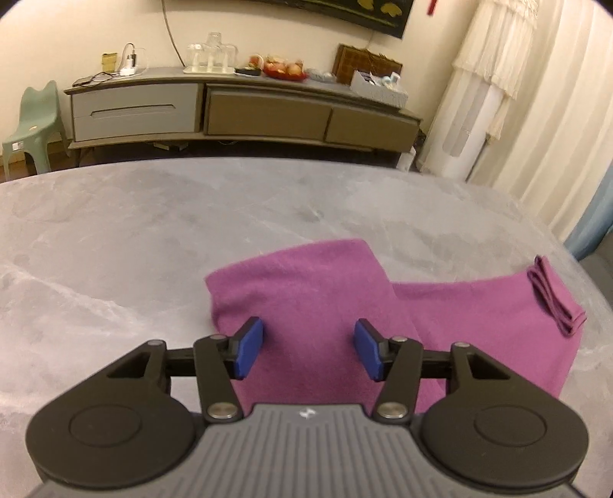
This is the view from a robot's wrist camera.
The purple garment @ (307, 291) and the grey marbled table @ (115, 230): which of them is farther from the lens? the grey marbled table
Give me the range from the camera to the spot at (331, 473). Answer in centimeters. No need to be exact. 4 cm
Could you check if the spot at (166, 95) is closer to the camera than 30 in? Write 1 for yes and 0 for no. 0
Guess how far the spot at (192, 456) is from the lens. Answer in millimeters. 45 mm
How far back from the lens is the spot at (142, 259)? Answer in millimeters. 217 mm
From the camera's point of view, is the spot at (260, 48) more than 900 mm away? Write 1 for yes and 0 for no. 1
